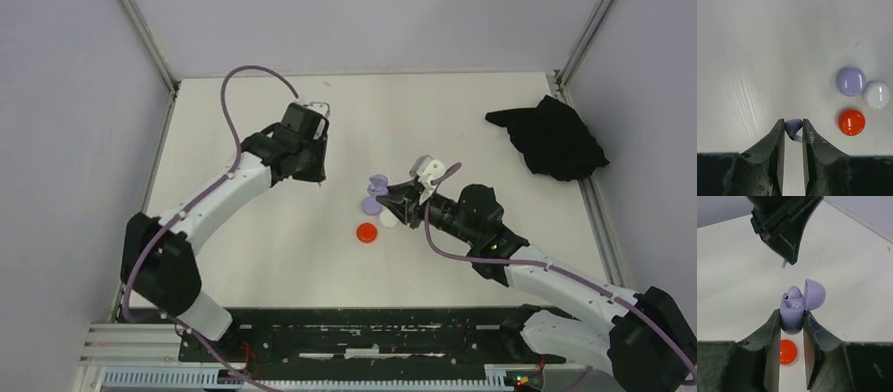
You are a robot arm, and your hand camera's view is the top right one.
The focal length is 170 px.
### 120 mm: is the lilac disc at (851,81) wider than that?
No.

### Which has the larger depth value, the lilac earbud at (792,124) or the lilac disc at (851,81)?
The lilac disc lies farther out.

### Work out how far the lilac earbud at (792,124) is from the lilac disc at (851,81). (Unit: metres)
0.172 m

